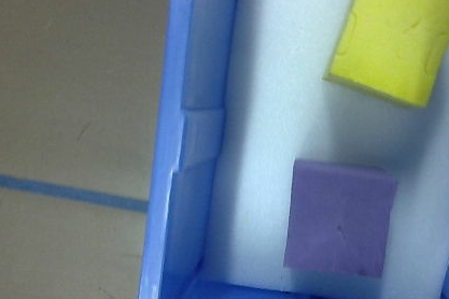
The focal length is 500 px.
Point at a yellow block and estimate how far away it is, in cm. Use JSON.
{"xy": [397, 33], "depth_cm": 27.3}
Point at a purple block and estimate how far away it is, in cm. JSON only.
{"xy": [340, 218], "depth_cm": 28.7}
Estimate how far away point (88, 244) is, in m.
0.400
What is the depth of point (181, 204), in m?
0.274
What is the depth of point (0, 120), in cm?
38.9
